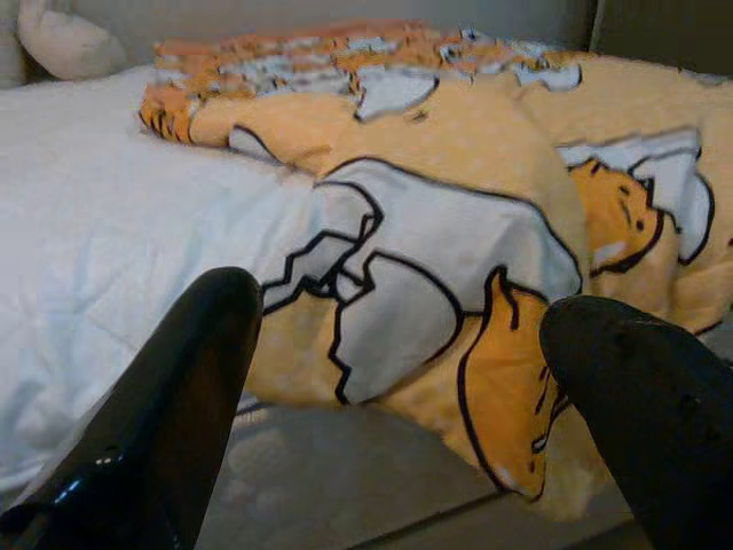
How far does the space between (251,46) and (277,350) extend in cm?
104.0

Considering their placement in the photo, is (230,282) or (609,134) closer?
(230,282)

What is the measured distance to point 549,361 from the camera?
0.104 m

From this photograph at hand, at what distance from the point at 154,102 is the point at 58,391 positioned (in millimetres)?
499

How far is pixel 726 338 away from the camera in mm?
449

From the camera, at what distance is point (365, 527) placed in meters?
0.459

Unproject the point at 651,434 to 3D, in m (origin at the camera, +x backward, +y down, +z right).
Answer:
(-0.072, 0.025, 0.045)

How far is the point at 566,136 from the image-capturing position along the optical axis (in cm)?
47.5

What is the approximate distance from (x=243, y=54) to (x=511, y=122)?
0.867 meters

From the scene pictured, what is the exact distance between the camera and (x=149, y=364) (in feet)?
0.216

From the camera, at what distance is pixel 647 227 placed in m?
0.399

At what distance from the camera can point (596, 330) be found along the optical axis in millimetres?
85

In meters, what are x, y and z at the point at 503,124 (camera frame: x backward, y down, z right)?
(-0.368, -0.118, 0.110)

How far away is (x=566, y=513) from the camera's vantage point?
0.394 meters

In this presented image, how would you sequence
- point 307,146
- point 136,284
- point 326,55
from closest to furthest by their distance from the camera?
point 136,284 → point 307,146 → point 326,55

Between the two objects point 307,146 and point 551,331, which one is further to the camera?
point 307,146

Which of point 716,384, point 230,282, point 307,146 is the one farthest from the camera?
point 307,146

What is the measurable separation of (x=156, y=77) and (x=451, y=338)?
90.0 centimetres

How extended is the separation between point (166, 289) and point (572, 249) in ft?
0.977

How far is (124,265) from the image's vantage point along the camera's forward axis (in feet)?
1.220

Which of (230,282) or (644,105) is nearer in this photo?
(230,282)

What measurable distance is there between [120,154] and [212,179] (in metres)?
0.173

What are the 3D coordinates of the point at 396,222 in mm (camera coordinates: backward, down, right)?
(-327, -35, 22)
